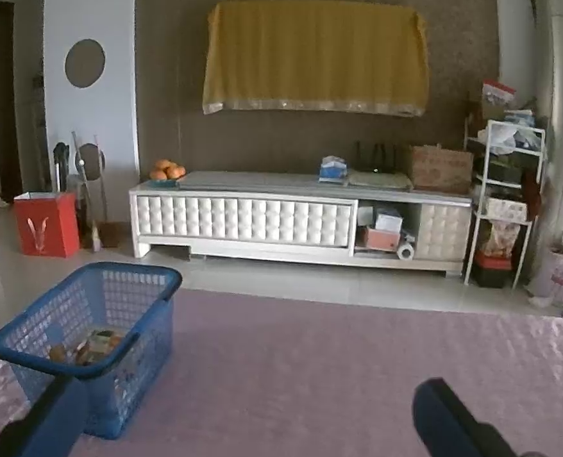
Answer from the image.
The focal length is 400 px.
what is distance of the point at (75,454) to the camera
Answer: Approximately 350mm.
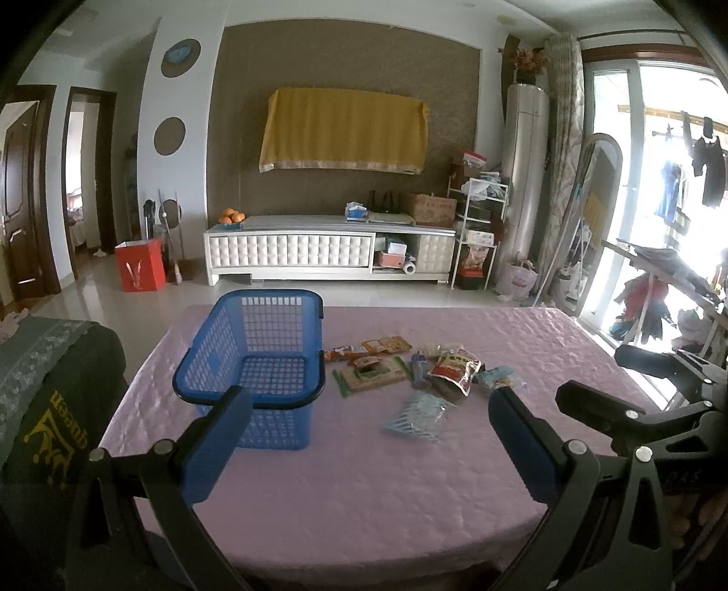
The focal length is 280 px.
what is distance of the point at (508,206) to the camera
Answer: Approximately 1788mm.
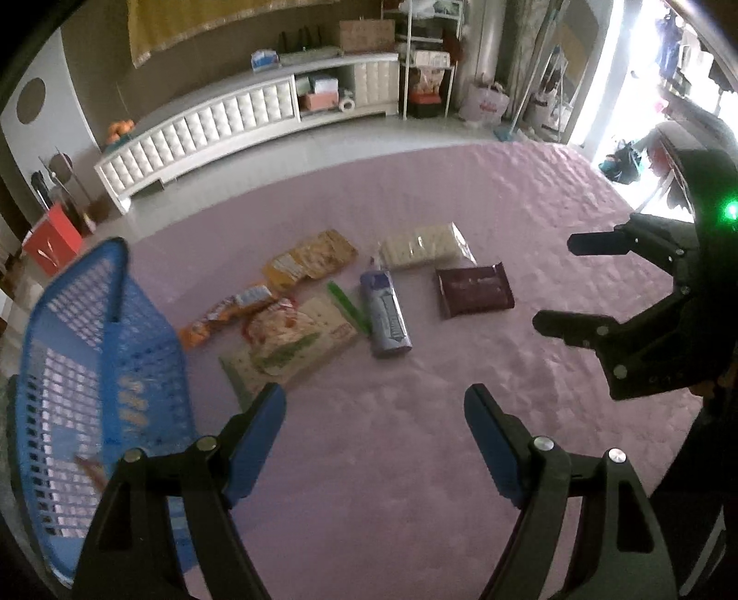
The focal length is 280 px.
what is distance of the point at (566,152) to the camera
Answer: Approximately 448mm.
